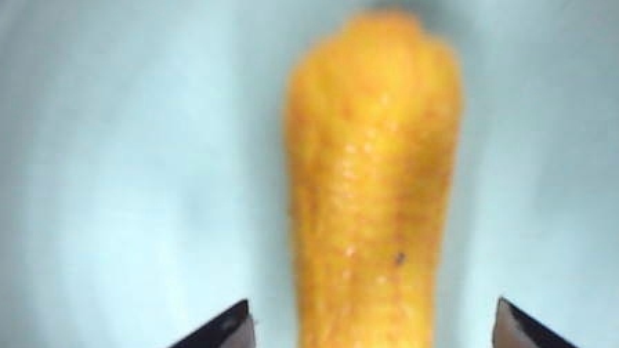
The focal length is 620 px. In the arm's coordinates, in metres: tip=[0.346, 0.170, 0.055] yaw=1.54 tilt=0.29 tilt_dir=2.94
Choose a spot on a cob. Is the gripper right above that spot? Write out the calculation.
Cob: at (372, 281)
Where the gripper would land: (373, 309)
Gap right in the image ≈ 0.000 m
Gap up in the image ≈ 0.007 m
Image right, in the arm's axes = (cos(yaw), sin(yaw)) = (cos(1.54), sin(1.54)) = (0.031, 1.000)
Image up, in the arm's axes = (-sin(yaw), cos(yaw)) = (-1.000, 0.031)
Move = gap right × image right + gap up × image up = 0.000 × (0.031, 1.000) + 0.007 × (-1.000, 0.031) = (-0.007, 0.000) m
Target = tip + move = (0.346, 0.170) + (-0.007, 0.000) = (0.339, 0.170) m
Distance to move = √((-0.007)² + 0.000²) = 0.007 m
Lined up (within 0.02 m)? 0.007 < 0.02, so yes
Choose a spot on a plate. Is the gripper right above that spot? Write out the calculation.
Plate: at (87, 171)
Where the gripper would land: (373, 309)
Gap right in the image ≈ -0.073 m
Gap up in the image ≈ 0.029 m
Image right, in the arm's axes = (cos(yaw), sin(yaw)) = (cos(1.54), sin(1.54)) = (0.031, 1.000)
Image up, in the arm's axes = (-sin(yaw), cos(yaw)) = (-1.000, 0.031)
Move = gap right × image right + gap up × image up = -0.073 × (0.031, 1.000) + 0.029 × (-1.000, 0.031) = (-0.031, -0.072) m
Target = tip + move = (0.346, 0.170) + (-0.031, -0.072) = (0.315, 0.098) m
Distance to move = √((-0.031)² + (-0.072)²) = 0.078 m
Lined up (within 0.02 m)? 0.078 ≥ 0.02, so no
